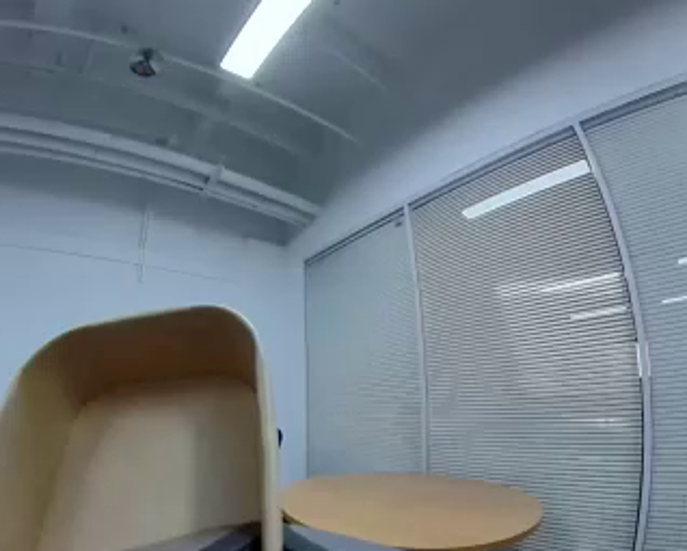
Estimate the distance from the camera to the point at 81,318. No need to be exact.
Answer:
179 centimetres.
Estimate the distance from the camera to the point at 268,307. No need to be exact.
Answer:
282 centimetres.
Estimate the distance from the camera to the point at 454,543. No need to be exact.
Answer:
63 centimetres.
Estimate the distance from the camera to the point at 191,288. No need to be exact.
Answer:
242 centimetres.
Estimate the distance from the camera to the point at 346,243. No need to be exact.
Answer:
263 centimetres.
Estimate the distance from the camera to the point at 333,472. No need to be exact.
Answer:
212 centimetres.
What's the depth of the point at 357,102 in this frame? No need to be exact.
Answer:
286 centimetres.
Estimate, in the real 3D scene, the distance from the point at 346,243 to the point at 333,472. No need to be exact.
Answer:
176 centimetres.
